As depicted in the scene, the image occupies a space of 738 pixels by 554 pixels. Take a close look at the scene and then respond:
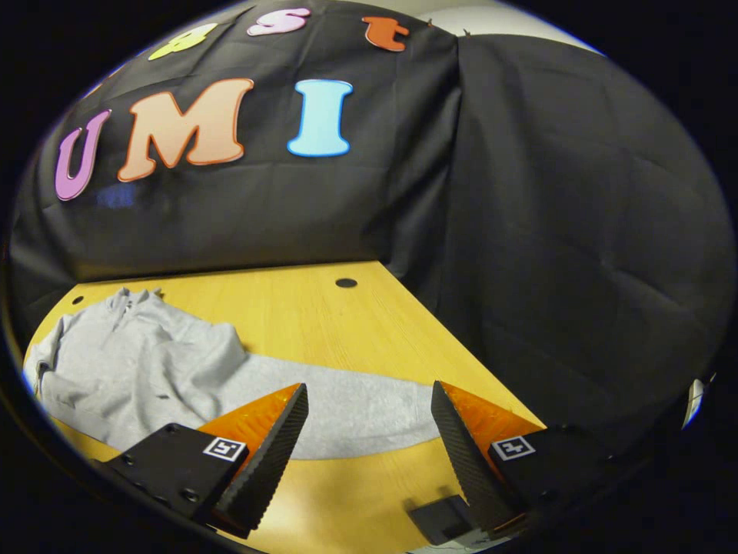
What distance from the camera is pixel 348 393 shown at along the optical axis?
0.947 feet

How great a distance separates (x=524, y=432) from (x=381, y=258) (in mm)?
834

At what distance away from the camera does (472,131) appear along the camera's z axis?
762mm

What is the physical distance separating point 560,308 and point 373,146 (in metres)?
0.839

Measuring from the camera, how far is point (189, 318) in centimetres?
38.2

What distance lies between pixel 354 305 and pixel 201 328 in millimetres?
319

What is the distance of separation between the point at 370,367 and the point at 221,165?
70.9 cm

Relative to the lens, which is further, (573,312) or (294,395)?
(573,312)

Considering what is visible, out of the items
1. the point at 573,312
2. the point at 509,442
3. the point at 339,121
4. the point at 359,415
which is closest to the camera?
the point at 509,442

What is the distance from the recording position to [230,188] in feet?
1.948

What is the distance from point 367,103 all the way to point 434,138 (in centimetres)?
31.1

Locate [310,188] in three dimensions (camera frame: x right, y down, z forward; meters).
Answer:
(-0.178, -0.304, 0.694)

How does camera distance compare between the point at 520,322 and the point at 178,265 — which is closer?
the point at 178,265

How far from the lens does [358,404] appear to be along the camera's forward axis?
10.74 inches

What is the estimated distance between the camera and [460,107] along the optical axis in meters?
0.771

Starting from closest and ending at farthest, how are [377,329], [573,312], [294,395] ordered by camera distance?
1. [294,395]
2. [377,329]
3. [573,312]

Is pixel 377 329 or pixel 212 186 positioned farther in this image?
pixel 212 186

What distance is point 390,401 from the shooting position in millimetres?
280

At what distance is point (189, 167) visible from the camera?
0.511 metres

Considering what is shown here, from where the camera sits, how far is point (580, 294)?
521mm

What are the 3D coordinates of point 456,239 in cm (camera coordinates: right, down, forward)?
(35.3, -17.3, 94.9)

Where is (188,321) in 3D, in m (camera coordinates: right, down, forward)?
(-0.348, 0.094, 0.377)

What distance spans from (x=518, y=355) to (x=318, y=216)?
0.861m
